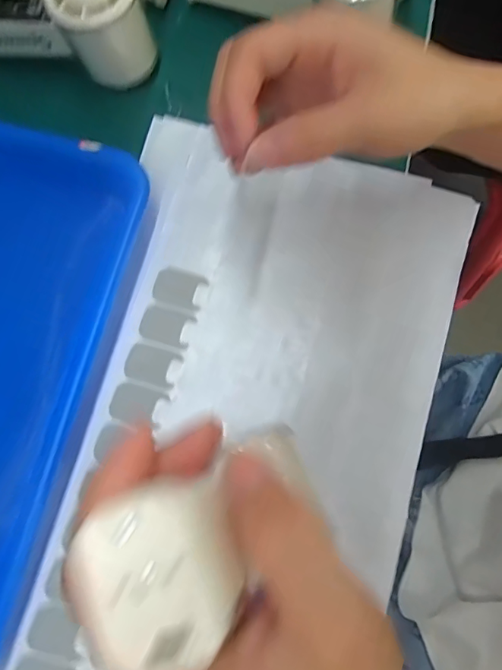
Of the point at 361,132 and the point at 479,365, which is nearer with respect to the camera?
the point at 361,132

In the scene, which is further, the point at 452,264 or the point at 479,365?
the point at 479,365

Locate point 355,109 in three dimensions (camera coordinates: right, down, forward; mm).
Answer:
(47, -100, 217)

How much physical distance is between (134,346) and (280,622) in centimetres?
21.5

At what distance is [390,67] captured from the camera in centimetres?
22.1

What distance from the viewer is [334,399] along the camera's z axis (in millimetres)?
304

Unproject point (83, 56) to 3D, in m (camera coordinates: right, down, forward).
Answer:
(-0.113, -0.189, 0.345)

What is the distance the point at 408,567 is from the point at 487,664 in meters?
0.090

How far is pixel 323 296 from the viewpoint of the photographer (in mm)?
324

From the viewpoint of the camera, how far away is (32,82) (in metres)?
0.380

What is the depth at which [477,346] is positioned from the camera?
951mm

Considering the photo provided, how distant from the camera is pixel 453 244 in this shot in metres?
0.326

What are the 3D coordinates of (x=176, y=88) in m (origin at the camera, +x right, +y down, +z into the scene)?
(-0.055, -0.188, 0.382)

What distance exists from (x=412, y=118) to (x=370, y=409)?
0.166m

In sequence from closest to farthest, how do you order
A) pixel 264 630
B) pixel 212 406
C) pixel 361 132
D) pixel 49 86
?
1. pixel 264 630
2. pixel 361 132
3. pixel 212 406
4. pixel 49 86

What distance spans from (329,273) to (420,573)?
288mm

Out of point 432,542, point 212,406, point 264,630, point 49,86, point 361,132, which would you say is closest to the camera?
point 264,630

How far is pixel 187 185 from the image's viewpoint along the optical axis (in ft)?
1.105

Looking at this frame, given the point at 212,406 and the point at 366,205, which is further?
the point at 366,205

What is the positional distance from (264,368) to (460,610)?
0.267 meters

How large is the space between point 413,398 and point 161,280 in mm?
180

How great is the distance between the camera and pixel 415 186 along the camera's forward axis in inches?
13.19

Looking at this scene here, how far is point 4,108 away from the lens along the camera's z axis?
1.277 feet
